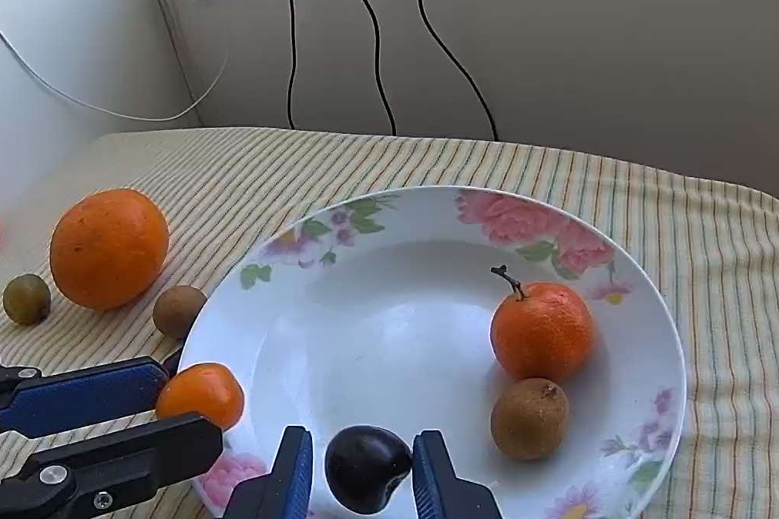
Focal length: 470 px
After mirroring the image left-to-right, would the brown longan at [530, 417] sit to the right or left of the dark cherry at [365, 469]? Left.
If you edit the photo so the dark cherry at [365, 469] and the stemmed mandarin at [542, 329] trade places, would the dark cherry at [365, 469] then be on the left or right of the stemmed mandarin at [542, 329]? Right.
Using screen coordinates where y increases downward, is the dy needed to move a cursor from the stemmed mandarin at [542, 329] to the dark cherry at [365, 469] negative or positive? Positive.
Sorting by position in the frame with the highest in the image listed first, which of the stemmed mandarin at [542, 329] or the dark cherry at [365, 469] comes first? The stemmed mandarin.
